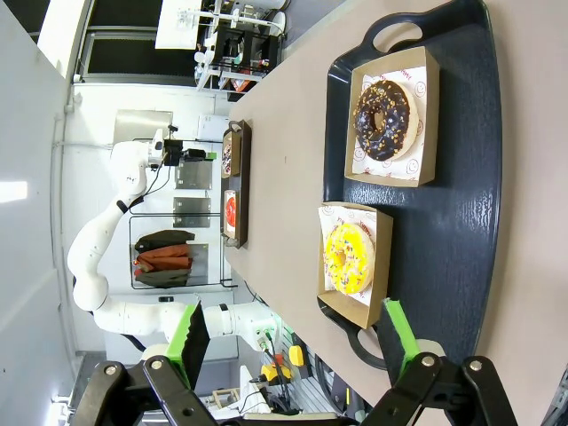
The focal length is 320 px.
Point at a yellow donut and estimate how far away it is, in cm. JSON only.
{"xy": [350, 252], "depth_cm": 39.8}
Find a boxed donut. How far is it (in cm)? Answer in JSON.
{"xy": [395, 89], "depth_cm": 31.4}
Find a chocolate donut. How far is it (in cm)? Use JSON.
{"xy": [387, 141], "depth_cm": 33.2}
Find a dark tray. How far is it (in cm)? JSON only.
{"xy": [446, 217], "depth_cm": 29.6}
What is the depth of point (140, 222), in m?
4.122
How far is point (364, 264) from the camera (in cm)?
37.6
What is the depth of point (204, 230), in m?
4.402
